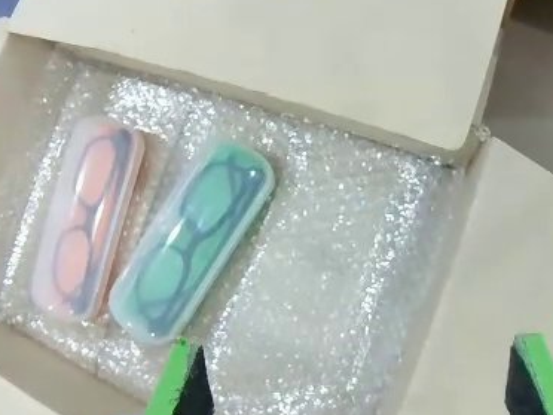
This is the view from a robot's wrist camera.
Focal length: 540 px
Which is at less depth: the surface at [55, 359] or the surface at [489, 177]? Answer in JSON. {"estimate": "surface at [489, 177]"}
By what amount is the surface at [357, 356] deeper than the surface at [418, 27]? In inches, please. No need to be exact. Answer in JSON. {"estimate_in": 3}
Find the depth of the surface at [162, 360]. In inches, please. No need to be exact. Answer in JSON. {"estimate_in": 16}
Depth estimate for the surface at [293, 302], please. In inches, please. No need to be exact. Answer in JSON. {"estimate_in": 15}
